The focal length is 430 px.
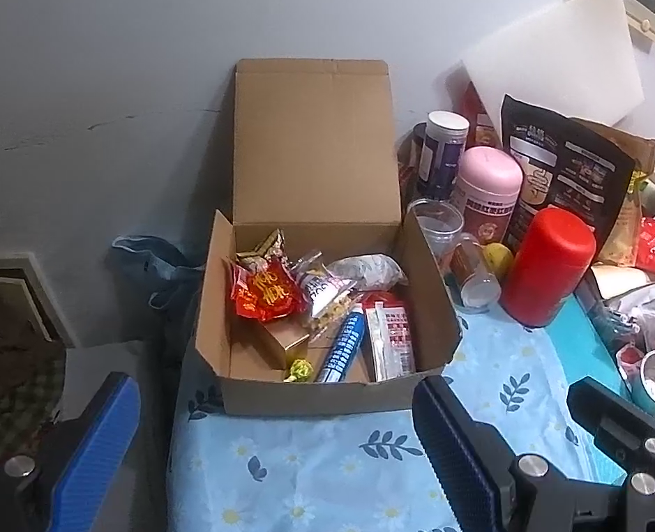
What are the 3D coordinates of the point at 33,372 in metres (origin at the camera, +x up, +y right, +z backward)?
(-0.232, -0.616, -0.733)

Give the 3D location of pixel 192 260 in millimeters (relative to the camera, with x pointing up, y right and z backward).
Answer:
(10, -245, -754)

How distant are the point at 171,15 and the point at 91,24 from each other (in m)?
0.129

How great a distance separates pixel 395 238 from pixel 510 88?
1.025 ft

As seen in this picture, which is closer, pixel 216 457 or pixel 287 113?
pixel 216 457

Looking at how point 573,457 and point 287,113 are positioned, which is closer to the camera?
point 573,457

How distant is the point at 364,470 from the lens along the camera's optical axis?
417 mm

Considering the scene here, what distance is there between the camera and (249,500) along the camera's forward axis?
379 mm

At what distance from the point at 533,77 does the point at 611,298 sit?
1.195 feet

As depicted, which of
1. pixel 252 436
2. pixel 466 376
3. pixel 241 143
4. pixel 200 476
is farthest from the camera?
pixel 241 143

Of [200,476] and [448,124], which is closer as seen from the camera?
[200,476]

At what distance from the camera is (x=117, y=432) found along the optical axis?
0.314 ft

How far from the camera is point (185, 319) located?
658mm

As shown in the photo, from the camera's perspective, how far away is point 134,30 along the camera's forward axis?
1.685 ft

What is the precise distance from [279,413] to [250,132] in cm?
36.9

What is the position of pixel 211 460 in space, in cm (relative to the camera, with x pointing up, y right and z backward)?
(-20.5, -11.6, -40.5)

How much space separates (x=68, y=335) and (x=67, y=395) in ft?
0.868

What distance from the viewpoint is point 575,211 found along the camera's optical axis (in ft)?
1.855

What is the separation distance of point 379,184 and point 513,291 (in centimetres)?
24.8

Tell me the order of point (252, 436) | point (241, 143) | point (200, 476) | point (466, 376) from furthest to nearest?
1. point (241, 143)
2. point (466, 376)
3. point (252, 436)
4. point (200, 476)

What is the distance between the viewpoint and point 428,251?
1.649 ft

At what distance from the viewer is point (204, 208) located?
74.2 centimetres

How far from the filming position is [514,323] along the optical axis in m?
0.585
